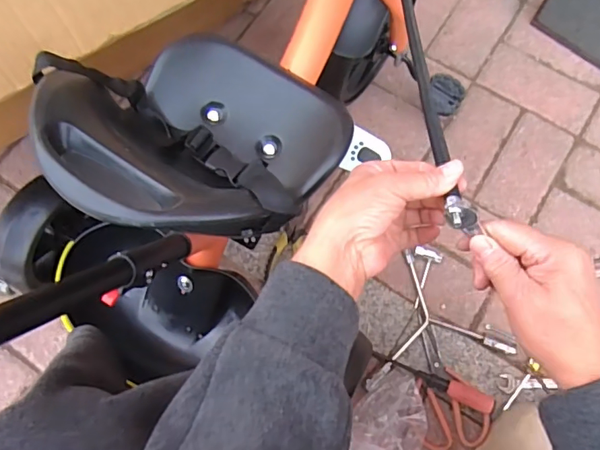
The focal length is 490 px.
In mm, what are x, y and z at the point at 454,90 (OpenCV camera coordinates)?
(239, -208, 754)

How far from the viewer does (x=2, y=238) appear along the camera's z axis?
60.0cm

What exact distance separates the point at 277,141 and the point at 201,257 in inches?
7.09

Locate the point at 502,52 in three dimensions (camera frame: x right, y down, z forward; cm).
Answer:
(35.3, -30.0, 84.9)

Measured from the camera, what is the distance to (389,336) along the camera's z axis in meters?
0.742

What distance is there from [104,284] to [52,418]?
0.138m

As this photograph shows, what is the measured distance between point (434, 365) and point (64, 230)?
56.1 centimetres

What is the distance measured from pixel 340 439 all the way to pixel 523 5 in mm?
866

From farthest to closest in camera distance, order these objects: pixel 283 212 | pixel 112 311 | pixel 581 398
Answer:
pixel 112 311 > pixel 283 212 > pixel 581 398

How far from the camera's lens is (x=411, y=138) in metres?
0.827

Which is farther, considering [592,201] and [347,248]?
[592,201]

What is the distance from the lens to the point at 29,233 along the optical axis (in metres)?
0.604

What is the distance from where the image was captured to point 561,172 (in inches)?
31.65

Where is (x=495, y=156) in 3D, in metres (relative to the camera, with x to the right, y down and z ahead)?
(0.325, -0.114, 0.811)

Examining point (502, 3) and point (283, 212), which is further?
point (502, 3)

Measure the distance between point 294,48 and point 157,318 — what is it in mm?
379

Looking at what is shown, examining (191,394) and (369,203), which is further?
(369,203)

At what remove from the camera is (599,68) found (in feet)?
2.749

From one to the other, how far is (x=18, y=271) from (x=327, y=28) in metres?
0.478

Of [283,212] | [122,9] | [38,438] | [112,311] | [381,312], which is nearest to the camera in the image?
[38,438]

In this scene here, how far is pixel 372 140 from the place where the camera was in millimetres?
661

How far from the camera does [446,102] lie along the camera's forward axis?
75.0cm

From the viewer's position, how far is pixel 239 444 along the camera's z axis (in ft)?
0.871
